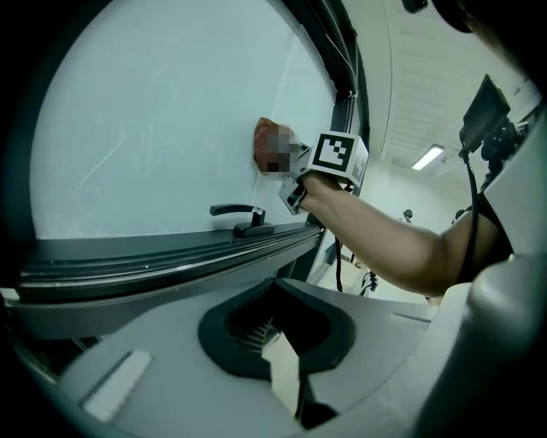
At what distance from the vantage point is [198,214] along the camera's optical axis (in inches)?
8.47

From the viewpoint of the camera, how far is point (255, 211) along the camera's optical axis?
0.864 feet

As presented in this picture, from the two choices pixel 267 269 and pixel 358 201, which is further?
pixel 267 269

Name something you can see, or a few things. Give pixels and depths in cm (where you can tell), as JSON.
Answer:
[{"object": "glass", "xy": [155, 138]}, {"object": "handle", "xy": [228, 209], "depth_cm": 21.5}, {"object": "cloth", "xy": [266, 138], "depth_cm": 25.4}]

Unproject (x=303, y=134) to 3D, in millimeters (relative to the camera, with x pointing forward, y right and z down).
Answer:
(395, 103, -283)

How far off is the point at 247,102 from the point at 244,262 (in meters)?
0.328

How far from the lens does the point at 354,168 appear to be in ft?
0.519

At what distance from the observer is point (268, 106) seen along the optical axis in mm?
250

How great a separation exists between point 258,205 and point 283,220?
150 millimetres

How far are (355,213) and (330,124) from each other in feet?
2.015

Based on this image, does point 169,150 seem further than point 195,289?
No

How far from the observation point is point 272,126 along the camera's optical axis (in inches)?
10.08

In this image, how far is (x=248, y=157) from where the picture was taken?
26.2 cm

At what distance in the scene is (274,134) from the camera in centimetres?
24.5

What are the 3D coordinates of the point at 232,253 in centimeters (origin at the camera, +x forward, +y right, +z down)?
(21.0, -7.1, 6.3)

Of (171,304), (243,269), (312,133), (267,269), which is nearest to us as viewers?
(171,304)

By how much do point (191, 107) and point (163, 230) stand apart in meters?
0.200

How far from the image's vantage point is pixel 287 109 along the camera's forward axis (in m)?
0.299
